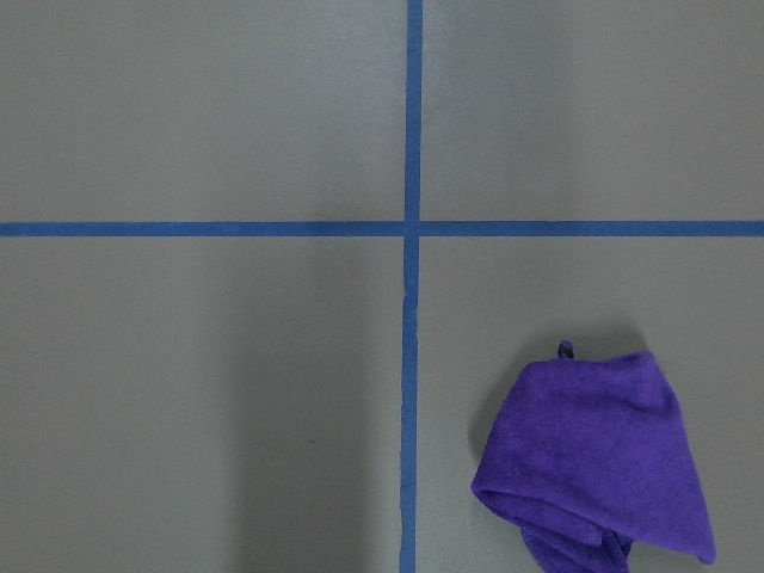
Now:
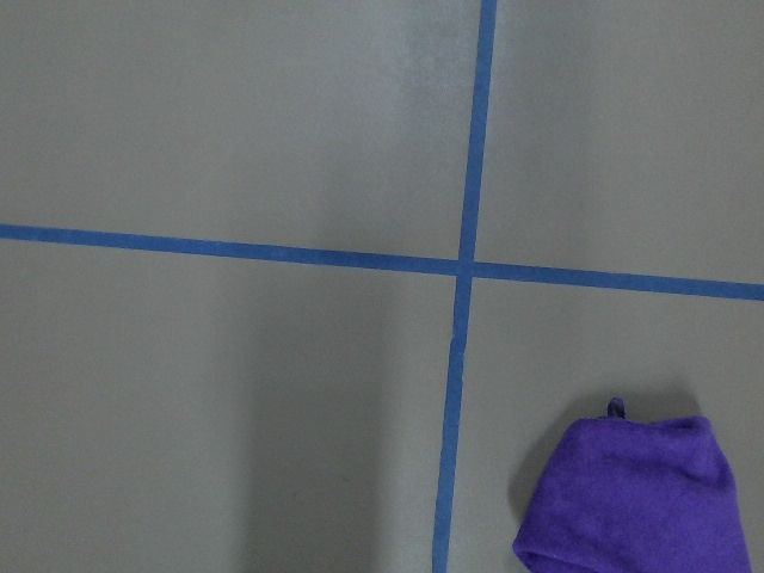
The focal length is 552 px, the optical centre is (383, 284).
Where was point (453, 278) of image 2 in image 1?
[401, 239]
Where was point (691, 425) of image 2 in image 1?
[635, 358]
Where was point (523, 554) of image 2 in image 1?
[480, 493]
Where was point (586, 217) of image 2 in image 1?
[524, 169]
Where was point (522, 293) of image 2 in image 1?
[467, 247]
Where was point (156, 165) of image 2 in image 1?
[107, 153]
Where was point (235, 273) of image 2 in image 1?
[192, 252]
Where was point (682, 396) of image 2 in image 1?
[627, 334]
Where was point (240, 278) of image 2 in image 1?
[197, 256]
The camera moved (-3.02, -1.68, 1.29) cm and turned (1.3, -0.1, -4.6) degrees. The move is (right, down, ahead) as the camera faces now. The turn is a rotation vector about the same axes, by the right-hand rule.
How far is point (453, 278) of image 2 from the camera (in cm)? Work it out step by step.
Match in image 1: (401, 239)
Lens distortion: small
Corrected for the turn = (401, 239) rotated by (-1.3, 0.1, 4.6) degrees = (405, 253)
Shift in x = 405 - 453 = -48 px
Pixels from centre = 405 - 383 = 22 px
Depth = (focal length · move right - pixels from centre · move ahead) / shift = (552 · (-3.02) - 22 · 1.29) / (-48) = (-1667.04 - 28.38) / (-48) = -1695.42 / (-48) = 35.3 cm
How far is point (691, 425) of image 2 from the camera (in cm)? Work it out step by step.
Match in image 1: (635, 358)
Lens distortion: small
Corrected for the turn = (635, 358) rotated by (-1.3, 0.1, 4.6) degrees = (630, 391)
Shift in x = 630 - 691 = -61 px
Pixels from centre = 630 - 383 = 247 px
Depth = (focal length · move right - pixels from centre · move ahead) / shift = (552 · (-3.02) - 247 · 1.29) / (-61) = (-1667.04 - 318.63) / (-61) = -1985.67 / (-61) = 32.6 cm
